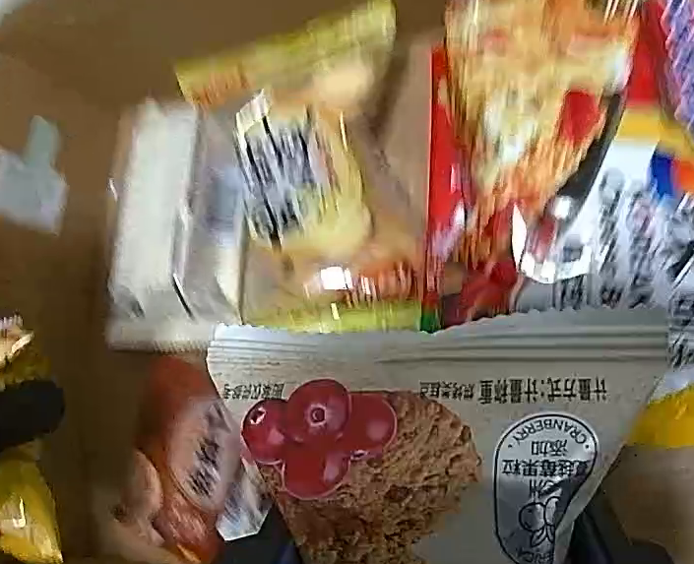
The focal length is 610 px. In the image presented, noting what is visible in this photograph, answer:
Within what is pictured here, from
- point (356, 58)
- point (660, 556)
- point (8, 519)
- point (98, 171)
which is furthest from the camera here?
point (98, 171)

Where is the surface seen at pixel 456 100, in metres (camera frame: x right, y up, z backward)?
(0.034, 0.058, -0.189)

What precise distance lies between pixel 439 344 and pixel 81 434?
254mm

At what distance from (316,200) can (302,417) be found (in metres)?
0.119

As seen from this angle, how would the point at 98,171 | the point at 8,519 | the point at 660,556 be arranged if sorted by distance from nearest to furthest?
1. the point at 660,556
2. the point at 8,519
3. the point at 98,171

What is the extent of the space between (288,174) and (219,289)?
62 millimetres

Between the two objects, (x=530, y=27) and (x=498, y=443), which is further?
(x=530, y=27)

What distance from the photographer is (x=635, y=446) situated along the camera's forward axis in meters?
0.172

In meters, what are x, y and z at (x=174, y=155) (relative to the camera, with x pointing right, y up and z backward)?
(-0.074, 0.054, -0.251)

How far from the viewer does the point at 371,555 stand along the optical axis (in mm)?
94

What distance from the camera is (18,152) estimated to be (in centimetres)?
26.4

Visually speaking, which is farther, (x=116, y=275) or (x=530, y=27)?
(x=116, y=275)

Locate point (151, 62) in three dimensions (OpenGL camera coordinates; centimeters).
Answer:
(-9.2, 10.1, -26.2)

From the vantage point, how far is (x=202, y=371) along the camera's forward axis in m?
0.248

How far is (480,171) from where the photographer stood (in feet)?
0.569

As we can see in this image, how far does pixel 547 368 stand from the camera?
0.086 meters

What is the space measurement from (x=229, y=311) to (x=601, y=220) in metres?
0.149

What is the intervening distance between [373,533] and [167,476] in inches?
6.73

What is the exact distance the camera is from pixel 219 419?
23.3 centimetres

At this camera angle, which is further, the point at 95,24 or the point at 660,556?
the point at 95,24

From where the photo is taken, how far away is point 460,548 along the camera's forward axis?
0.091 metres

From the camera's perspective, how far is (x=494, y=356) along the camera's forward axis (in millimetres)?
88

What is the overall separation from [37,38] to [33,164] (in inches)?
2.45
